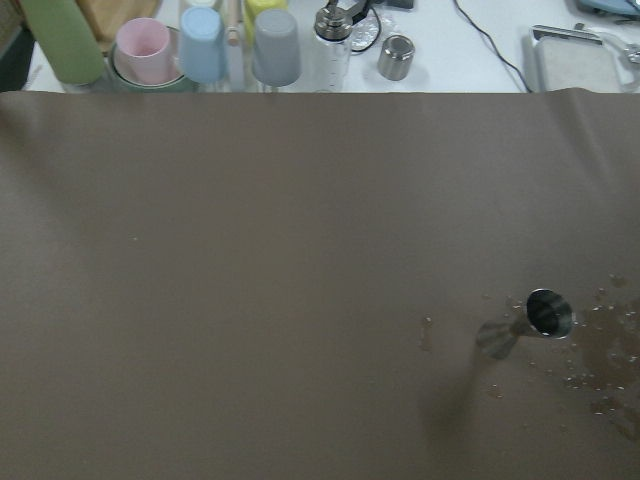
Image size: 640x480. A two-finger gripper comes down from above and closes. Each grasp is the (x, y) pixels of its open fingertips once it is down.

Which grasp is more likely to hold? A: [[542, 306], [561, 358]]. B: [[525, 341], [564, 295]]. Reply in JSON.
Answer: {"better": "B", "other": "finger_hits_object"}

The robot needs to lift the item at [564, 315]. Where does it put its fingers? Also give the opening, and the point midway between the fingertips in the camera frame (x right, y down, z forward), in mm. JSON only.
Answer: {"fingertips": [[522, 289], [567, 343]], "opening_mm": 73, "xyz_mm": [250, 82, 520]}

